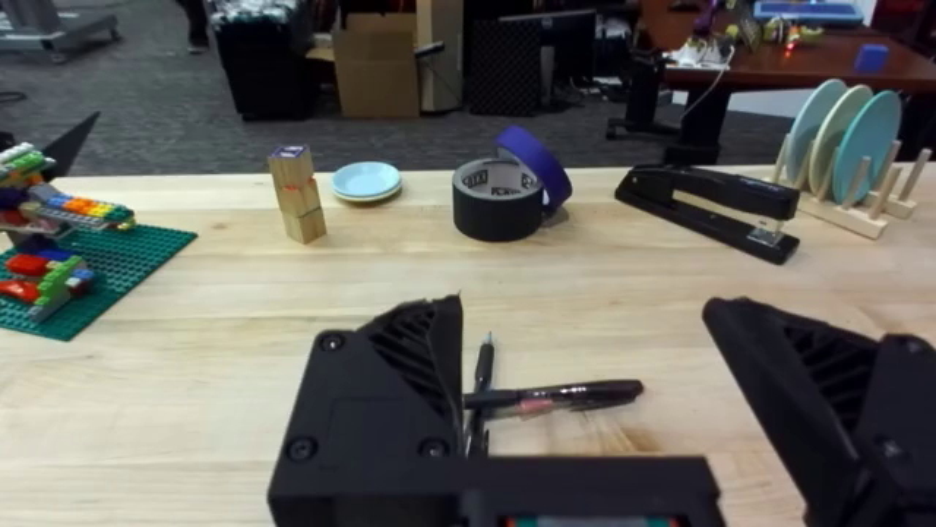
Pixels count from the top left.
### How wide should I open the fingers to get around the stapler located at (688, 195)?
The stapler located at (688, 195) is approximately 2.4 inches in width.

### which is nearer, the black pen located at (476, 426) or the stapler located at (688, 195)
Out of the black pen located at (476, 426) and the stapler located at (688, 195), closest to the camera is the black pen.

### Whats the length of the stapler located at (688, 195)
The true length of the stapler located at (688, 195), not its pixel size, is 6.2 inches.

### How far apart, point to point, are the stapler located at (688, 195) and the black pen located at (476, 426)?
Taking depth into account, the stapler located at (688, 195) and the black pen located at (476, 426) are 13.8 inches apart.

